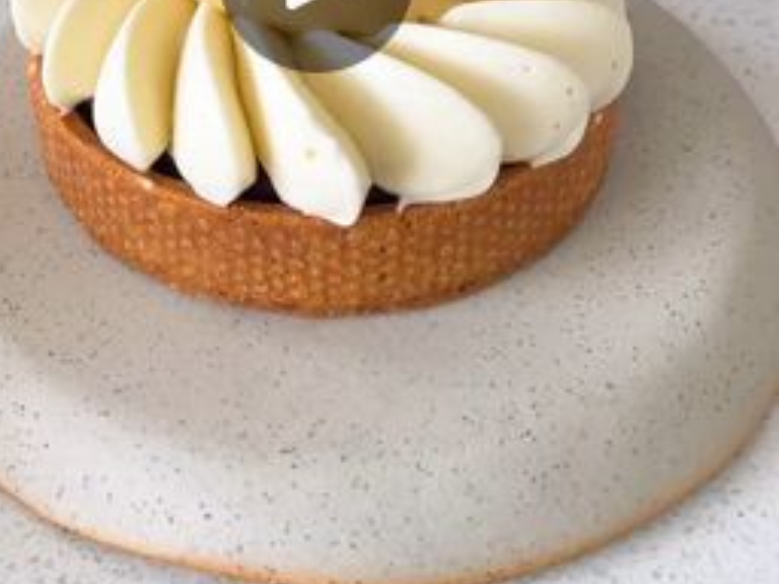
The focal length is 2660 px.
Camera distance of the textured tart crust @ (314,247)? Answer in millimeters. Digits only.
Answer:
373
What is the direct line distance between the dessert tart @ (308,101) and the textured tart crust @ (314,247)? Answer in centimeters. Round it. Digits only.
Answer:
2
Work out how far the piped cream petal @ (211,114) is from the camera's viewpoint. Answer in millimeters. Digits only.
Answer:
368
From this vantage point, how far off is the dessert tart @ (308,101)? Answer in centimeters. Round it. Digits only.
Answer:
37
